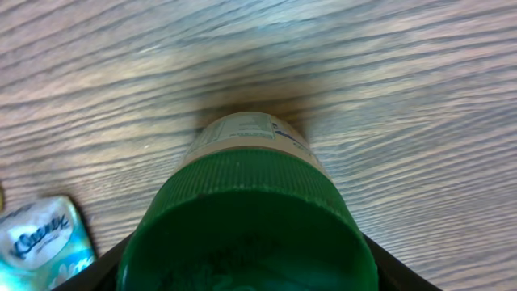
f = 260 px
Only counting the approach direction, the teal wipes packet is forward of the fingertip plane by 1.1 in.
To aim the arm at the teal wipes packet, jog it 4.3 in left and 1.3 in down.
